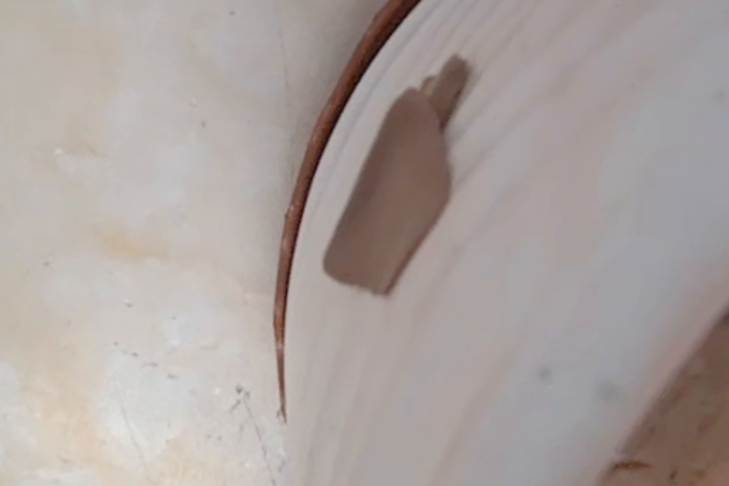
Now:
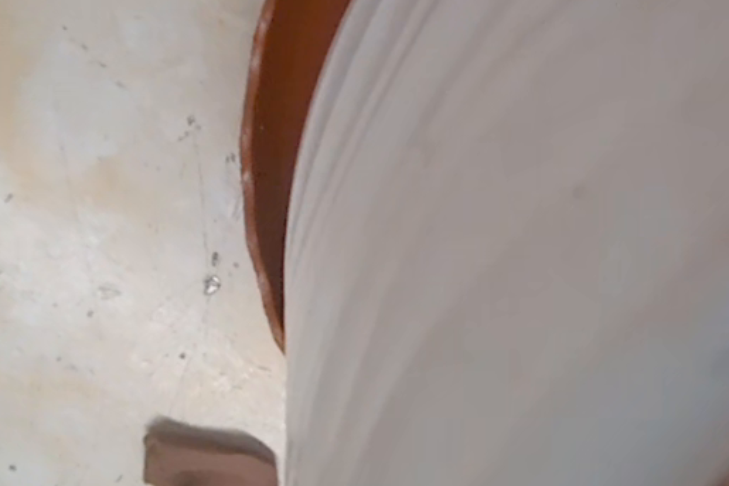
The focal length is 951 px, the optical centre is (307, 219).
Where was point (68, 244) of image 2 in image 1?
out of view
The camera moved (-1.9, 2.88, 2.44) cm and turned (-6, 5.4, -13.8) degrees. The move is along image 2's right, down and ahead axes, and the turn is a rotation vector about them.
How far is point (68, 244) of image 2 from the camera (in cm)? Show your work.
In image 1: out of view, so can't triangulate
Depth by eye ≈ 22.7 cm
